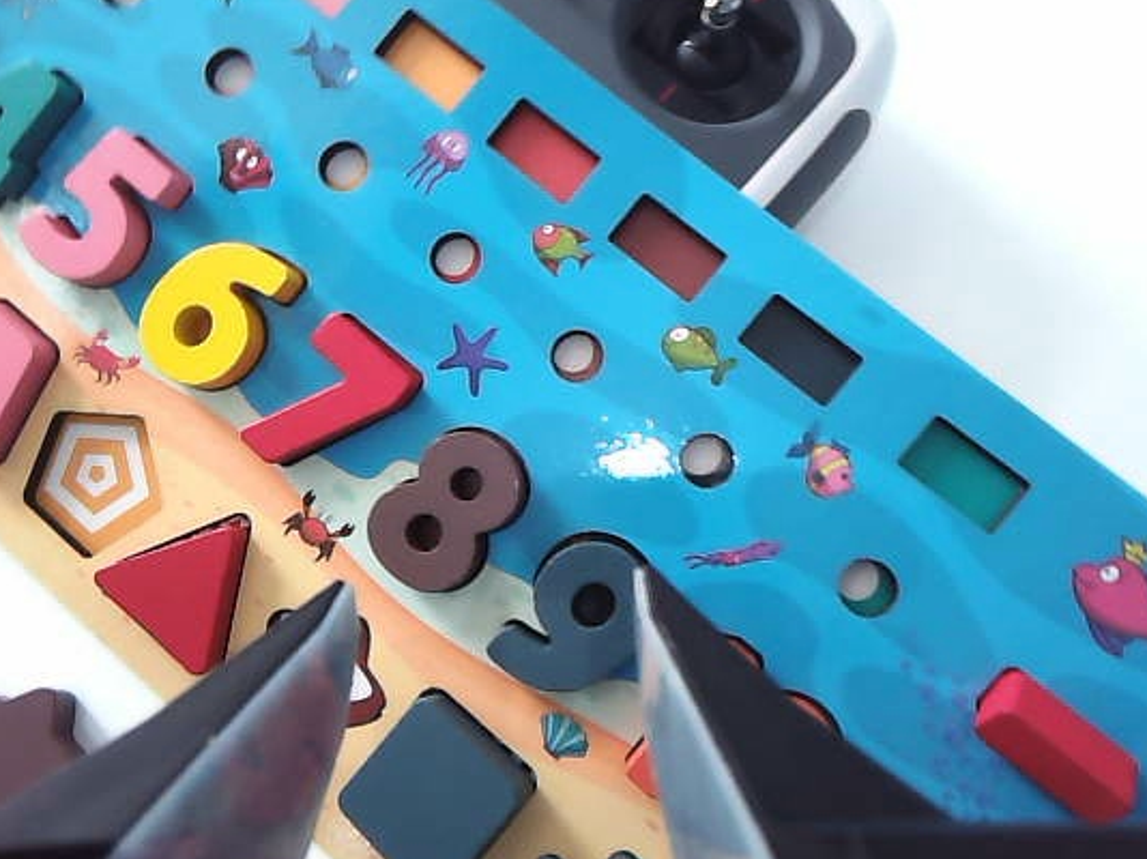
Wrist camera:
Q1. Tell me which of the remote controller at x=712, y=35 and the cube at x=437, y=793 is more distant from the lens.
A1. the remote controller

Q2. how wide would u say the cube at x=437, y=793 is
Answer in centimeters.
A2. 3 centimeters

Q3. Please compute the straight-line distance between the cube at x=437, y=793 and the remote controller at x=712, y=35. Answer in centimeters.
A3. 20 centimeters

